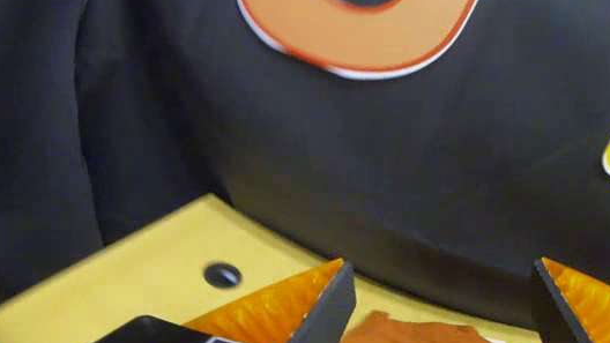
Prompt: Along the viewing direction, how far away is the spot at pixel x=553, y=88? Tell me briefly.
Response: I'd say 23.9cm.

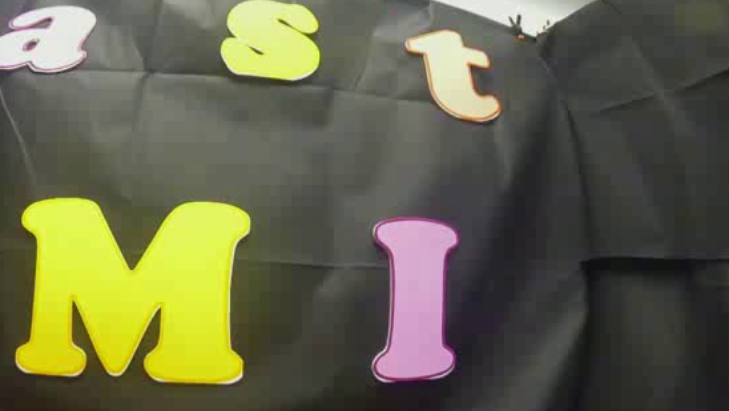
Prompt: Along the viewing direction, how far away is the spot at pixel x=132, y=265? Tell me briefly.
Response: I'd say 58.6cm.

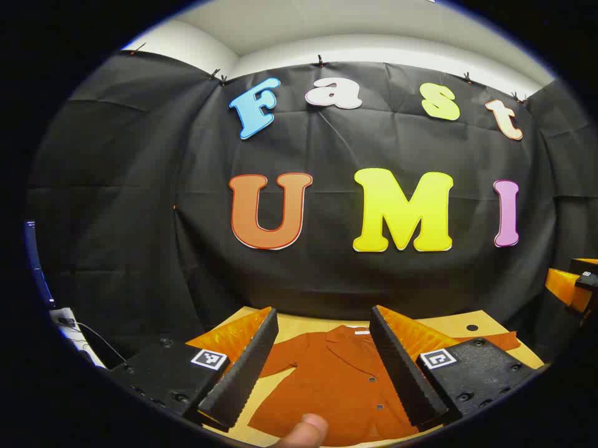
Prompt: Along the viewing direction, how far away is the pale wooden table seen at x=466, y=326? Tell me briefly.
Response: I'd say 43.8cm.

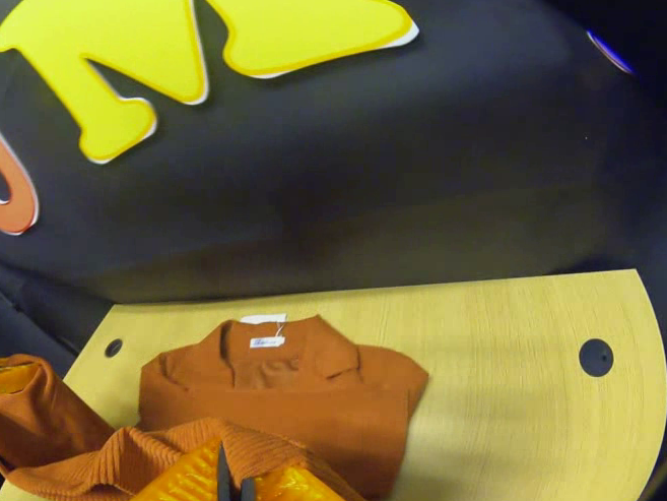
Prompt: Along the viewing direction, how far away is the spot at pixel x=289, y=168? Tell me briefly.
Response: I'd say 31.7cm.

